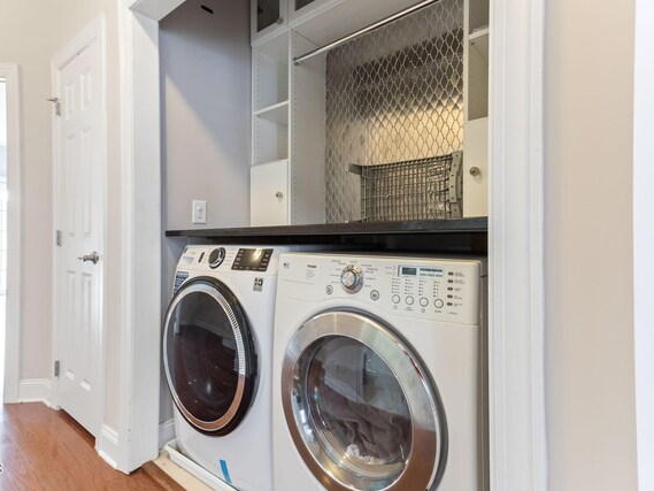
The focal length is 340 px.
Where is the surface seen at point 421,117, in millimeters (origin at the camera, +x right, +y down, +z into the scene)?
(491, -662, 1772)

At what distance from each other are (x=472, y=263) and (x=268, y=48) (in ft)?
6.22

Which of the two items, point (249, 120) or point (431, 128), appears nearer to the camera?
point (431, 128)

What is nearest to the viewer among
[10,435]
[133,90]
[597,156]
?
[597,156]

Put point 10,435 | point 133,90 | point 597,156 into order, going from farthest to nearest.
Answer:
point 10,435 → point 133,90 → point 597,156

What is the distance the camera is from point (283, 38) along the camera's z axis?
6.39ft

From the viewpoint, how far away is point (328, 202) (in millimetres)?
2090

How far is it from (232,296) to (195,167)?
33.7 inches

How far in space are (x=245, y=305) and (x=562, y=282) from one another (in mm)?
954

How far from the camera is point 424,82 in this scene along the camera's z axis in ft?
5.79

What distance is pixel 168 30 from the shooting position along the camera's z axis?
65.7 inches

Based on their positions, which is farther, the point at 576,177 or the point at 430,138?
the point at 430,138

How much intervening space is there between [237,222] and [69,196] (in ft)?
3.27

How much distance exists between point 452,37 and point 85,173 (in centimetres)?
201

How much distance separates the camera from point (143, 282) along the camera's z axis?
1526 mm

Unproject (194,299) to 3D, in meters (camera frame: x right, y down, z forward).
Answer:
(-0.55, 0.22, 1.43)

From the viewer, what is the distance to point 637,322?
51 centimetres

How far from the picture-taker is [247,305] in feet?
3.97

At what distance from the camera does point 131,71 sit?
148cm

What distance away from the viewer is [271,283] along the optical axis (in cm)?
117

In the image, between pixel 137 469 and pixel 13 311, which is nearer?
pixel 137 469

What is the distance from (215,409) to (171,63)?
5.18 feet

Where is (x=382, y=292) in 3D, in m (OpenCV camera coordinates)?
(0.14, 0.12, 0.87)
